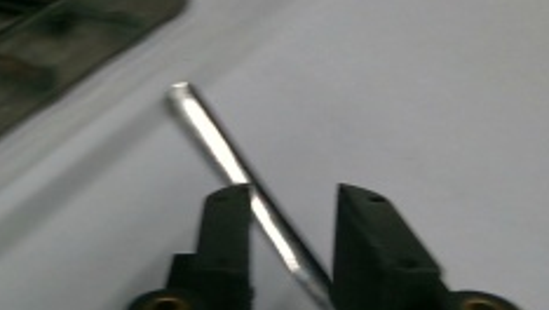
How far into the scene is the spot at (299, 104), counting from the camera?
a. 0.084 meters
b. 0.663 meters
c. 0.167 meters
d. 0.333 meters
c
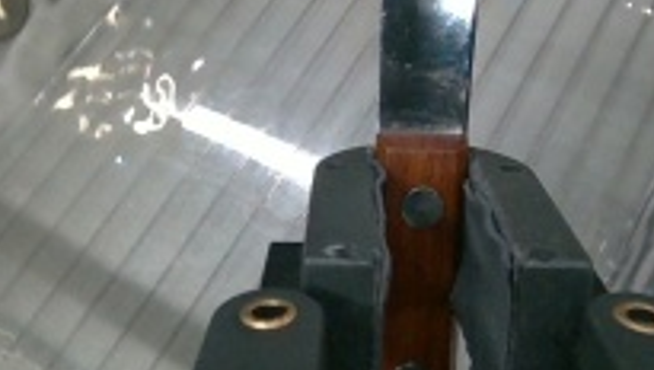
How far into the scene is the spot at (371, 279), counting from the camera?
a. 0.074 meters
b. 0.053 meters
a
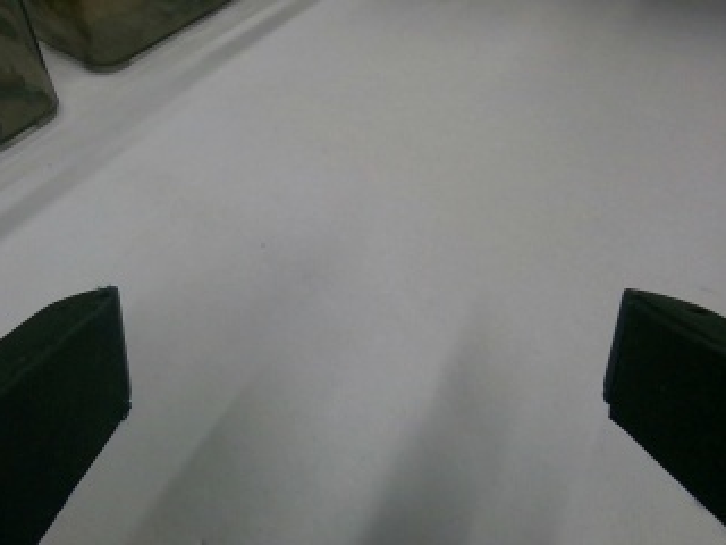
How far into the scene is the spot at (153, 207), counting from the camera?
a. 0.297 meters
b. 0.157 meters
b
